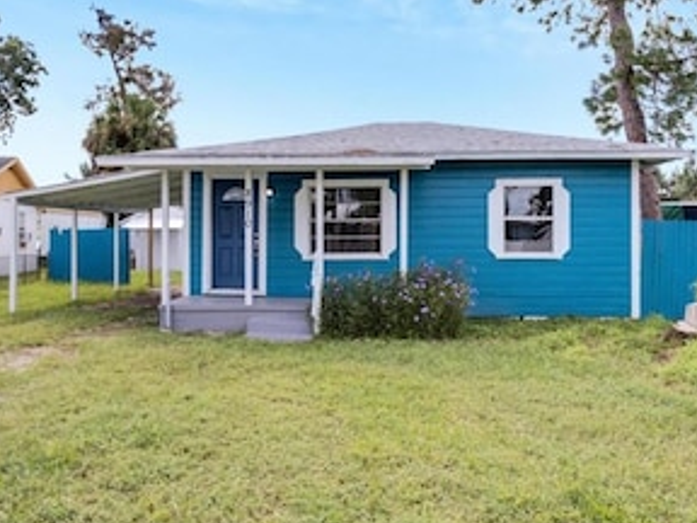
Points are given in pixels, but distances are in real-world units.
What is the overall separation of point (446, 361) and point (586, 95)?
1320 centimetres

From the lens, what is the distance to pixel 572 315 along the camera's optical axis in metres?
9.15

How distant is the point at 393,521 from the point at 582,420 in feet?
7.11

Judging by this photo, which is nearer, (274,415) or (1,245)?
(274,415)

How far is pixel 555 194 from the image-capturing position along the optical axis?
363 inches

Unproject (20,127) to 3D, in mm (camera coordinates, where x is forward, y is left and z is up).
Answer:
(27817, 14261, 5812)

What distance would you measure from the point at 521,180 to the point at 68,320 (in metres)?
7.16

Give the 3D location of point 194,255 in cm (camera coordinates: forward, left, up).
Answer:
(992, 240, 8)

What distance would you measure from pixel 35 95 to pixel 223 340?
24017 millimetres

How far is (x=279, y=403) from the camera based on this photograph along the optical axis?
493 cm

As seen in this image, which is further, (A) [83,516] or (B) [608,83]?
(B) [608,83]

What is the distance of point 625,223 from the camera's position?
29.8 ft

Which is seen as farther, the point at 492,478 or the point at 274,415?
the point at 274,415

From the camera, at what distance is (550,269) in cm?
925

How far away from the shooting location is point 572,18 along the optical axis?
14.9 m

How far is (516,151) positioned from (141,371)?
19.3 feet

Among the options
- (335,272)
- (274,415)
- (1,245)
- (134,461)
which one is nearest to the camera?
(134,461)

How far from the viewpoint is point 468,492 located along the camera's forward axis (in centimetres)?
318

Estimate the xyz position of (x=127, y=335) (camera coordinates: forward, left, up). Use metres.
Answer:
(8.25, 2.89, -0.99)

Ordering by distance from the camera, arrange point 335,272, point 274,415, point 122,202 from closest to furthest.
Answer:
point 274,415, point 335,272, point 122,202

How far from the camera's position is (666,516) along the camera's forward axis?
288 cm

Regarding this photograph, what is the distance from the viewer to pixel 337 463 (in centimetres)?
359

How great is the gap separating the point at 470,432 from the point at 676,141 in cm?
1455
